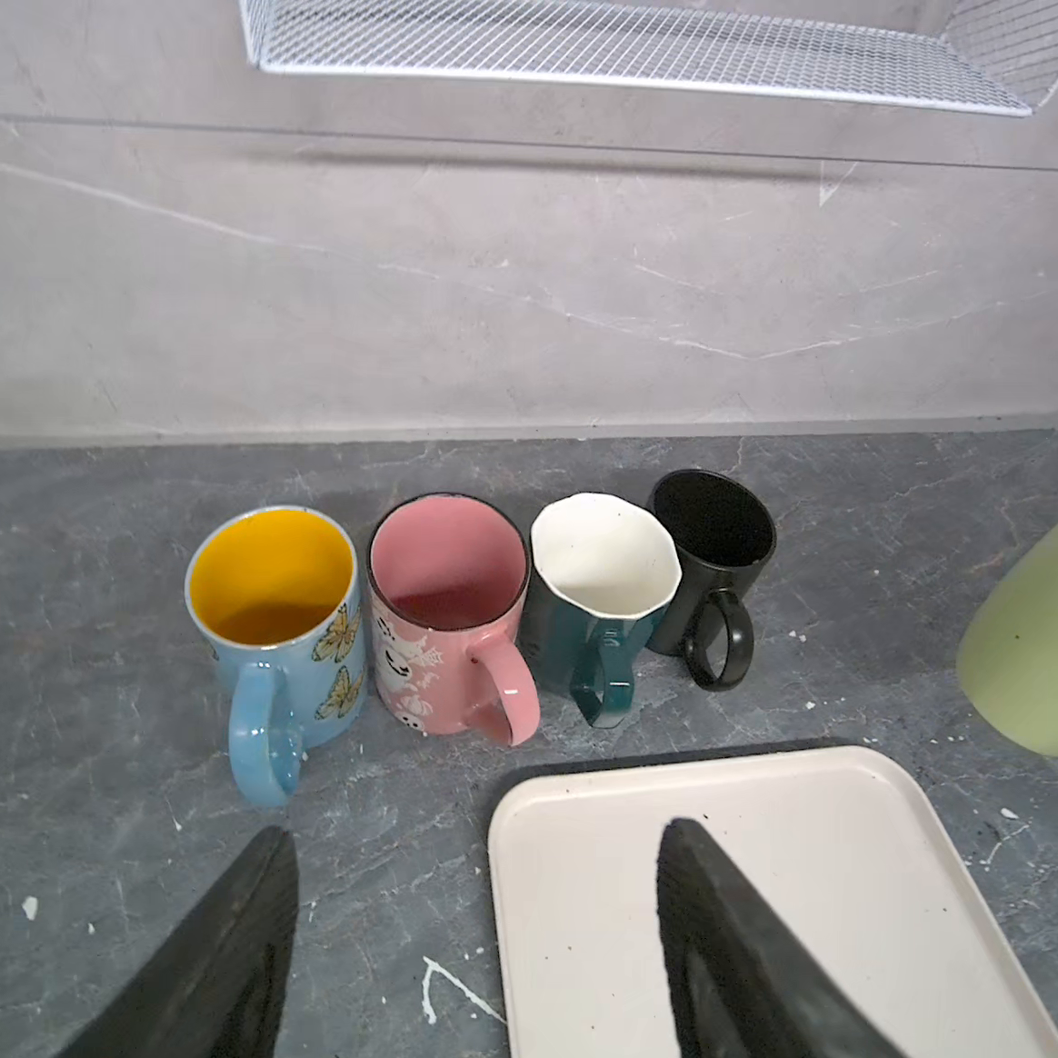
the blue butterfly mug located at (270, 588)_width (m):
0.070
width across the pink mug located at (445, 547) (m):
0.076
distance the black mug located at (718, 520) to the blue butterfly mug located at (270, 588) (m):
0.298
